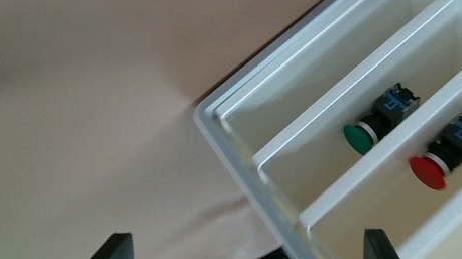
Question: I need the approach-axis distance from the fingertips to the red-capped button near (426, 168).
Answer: Along the tool axis, the red-capped button near (426, 168) sits beyond the tool tip by 19.6 centimetres.

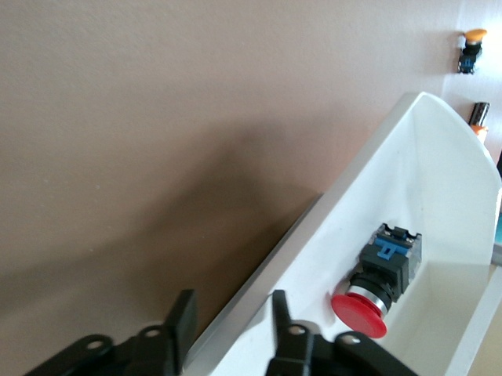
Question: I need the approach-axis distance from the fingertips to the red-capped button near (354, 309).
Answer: Along the tool axis, the red-capped button near (354, 309) sits beyond the tool tip by 4.3 centimetres.

